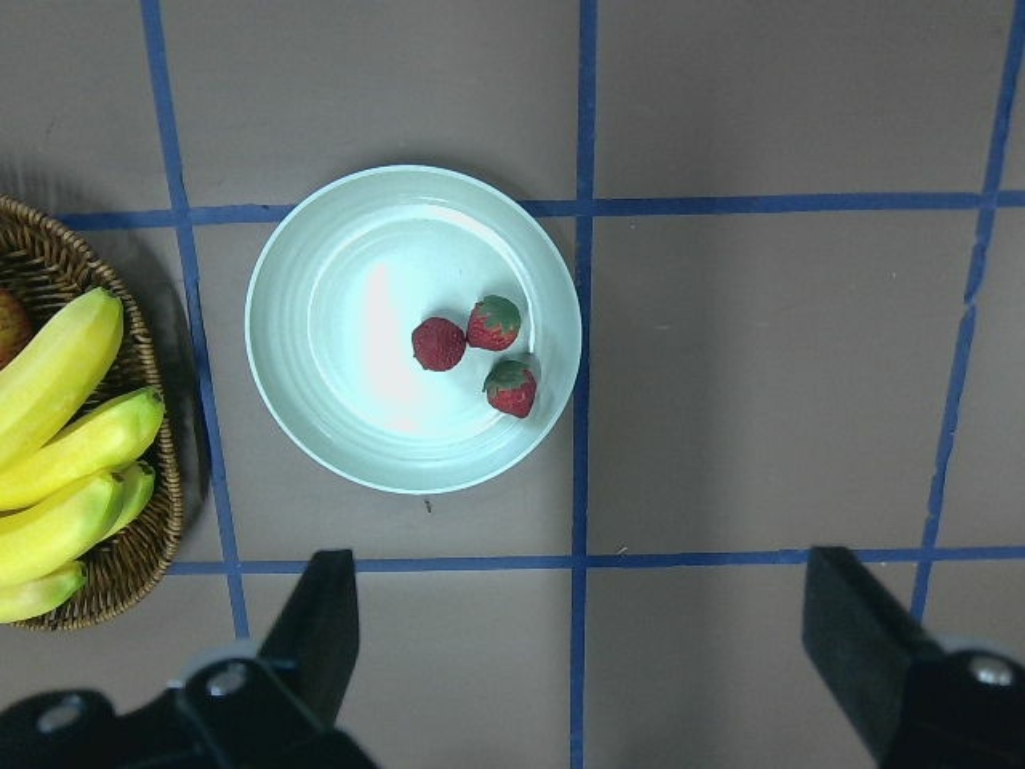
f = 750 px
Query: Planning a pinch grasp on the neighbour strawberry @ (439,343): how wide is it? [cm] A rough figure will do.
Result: around 3cm
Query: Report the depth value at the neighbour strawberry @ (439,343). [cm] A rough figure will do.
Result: around 43cm
